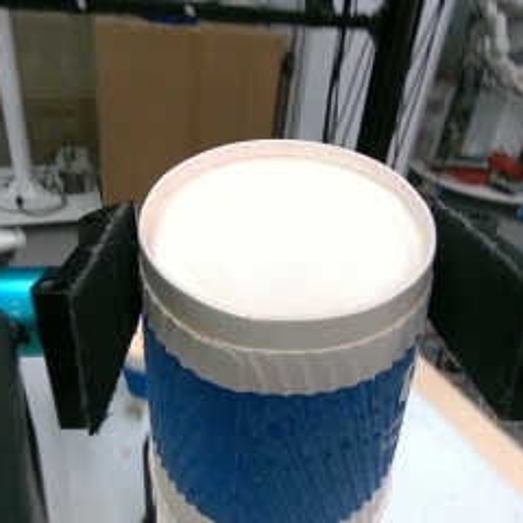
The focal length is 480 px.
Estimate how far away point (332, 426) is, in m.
0.085
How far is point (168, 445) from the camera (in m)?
0.102
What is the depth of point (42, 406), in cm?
53.6
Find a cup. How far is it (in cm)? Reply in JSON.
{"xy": [284, 360], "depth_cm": 7.9}
